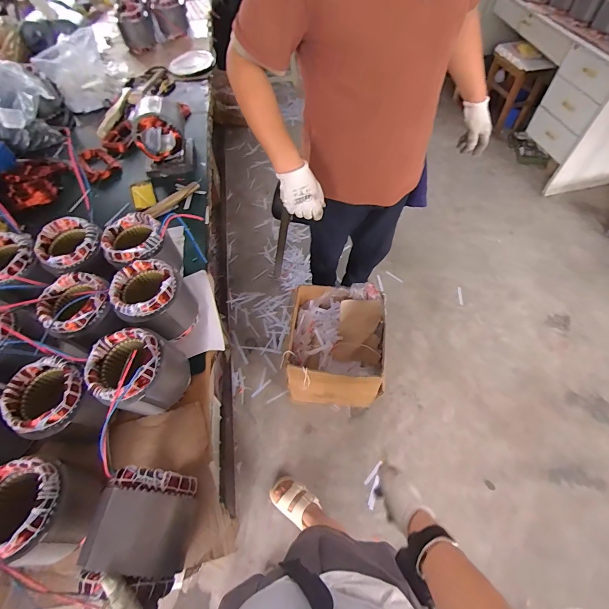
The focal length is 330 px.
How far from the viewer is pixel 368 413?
4.838 ft

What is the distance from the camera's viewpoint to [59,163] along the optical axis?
1.204 metres

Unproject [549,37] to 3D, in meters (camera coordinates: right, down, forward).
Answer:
(1.473, -1.606, 2.005)

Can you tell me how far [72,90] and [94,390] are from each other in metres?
1.450

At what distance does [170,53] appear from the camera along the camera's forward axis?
5.584ft

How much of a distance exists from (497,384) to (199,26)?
99.60 inches

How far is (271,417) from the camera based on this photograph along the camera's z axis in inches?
59.89

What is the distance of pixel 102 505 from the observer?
0.532m

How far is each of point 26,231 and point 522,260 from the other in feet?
7.578

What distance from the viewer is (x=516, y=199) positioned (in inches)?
84.32

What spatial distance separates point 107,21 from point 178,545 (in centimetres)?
277.9

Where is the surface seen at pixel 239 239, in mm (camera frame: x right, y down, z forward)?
(-405, -405, 2087)

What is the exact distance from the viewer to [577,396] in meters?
1.461

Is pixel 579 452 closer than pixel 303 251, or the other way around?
pixel 579 452

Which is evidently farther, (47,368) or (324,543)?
(47,368)

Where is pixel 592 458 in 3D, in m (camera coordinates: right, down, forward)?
(1.224, 0.655, 1.421)

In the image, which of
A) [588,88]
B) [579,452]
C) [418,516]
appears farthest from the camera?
[588,88]

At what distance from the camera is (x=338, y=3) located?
630 millimetres

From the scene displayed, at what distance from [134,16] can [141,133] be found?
1122mm

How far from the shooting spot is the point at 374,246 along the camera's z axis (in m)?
1.327

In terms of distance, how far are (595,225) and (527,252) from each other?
52.5 centimetres

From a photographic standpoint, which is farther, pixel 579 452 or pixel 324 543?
pixel 579 452

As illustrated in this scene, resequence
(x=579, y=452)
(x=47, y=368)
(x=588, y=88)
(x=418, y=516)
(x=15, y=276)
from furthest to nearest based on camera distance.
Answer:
(x=588, y=88) → (x=579, y=452) → (x=15, y=276) → (x=47, y=368) → (x=418, y=516)
